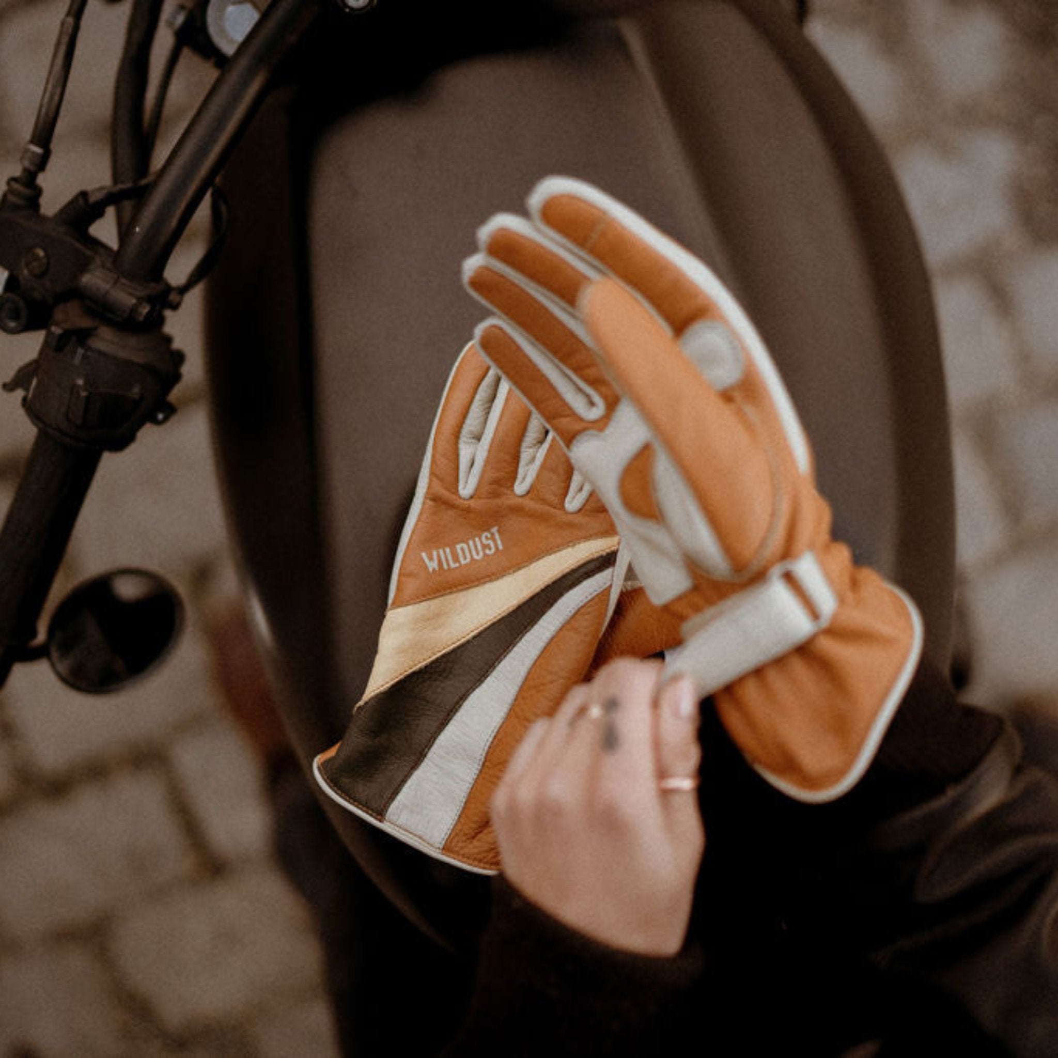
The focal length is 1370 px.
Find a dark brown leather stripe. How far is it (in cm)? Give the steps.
Location: (431, 702)
Endpoints: (336, 789), (612, 553)
Span in the image = sqrt((612 - 336)^2 + (789 - 553)^2) = 363 px
Physical span: about 14.7 cm
Depth = focal length * physical span / span in the image = 1370 * 14.7 / 363 = 55.5 cm
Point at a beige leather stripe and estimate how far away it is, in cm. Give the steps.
Location: (467, 612)
Endpoints: (361, 699), (615, 537)
Span in the image = sqrt((615 - 361)^2 + (699 - 537)^2) = 301 px
Physical span: about 12.2 cm
Depth = focal length * physical span / span in the image = 1370 * 12.2 / 301 = 55.5 cm
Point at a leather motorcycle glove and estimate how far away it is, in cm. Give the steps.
Location: (697, 478)
Endpoints: (532, 195), (867, 766)
Span in the image = sqrt((867 - 532)^2 + (766 - 195)^2) = 662 px
Physical span: about 21.6 cm
Depth = focal length * physical span / span in the image = 1370 * 21.6 / 662 = 44.7 cm
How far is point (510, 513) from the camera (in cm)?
56.1
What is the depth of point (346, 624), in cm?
56.6
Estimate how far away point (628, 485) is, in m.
0.468
